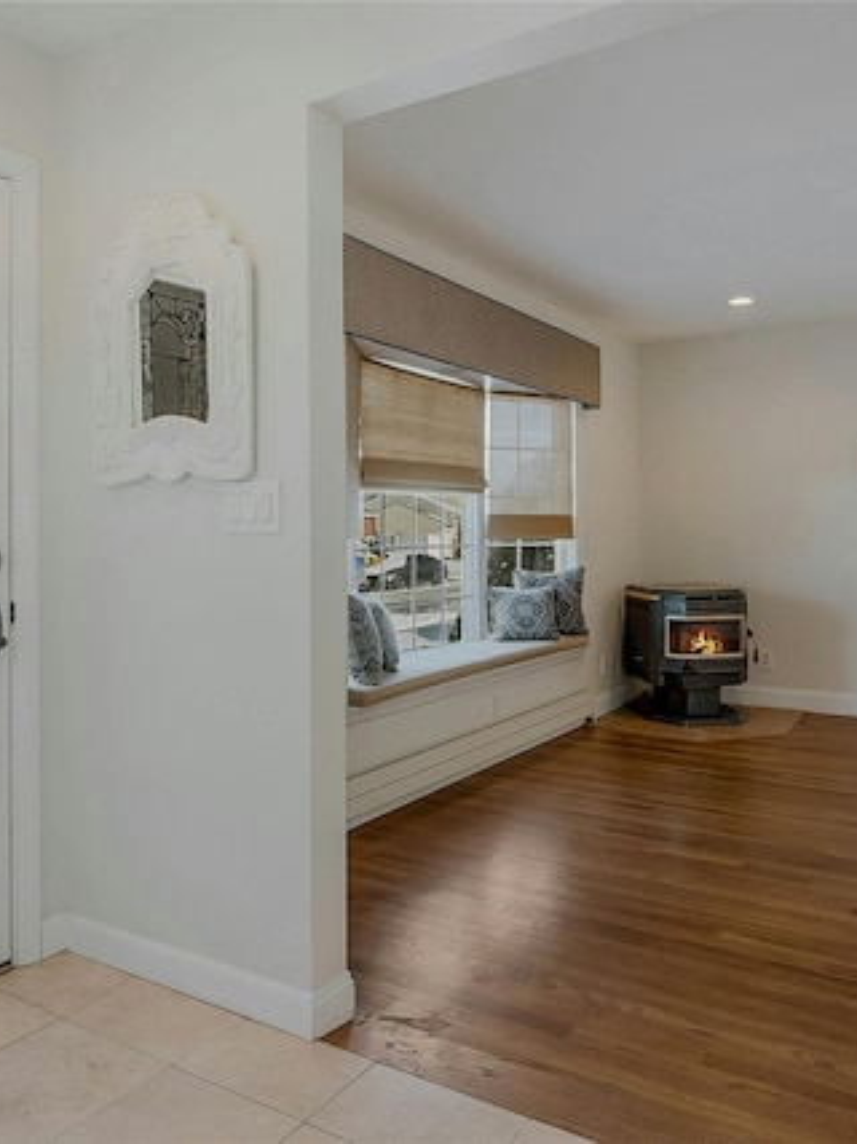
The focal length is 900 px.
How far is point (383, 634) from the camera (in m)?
4.195
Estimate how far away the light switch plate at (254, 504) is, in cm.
225.8
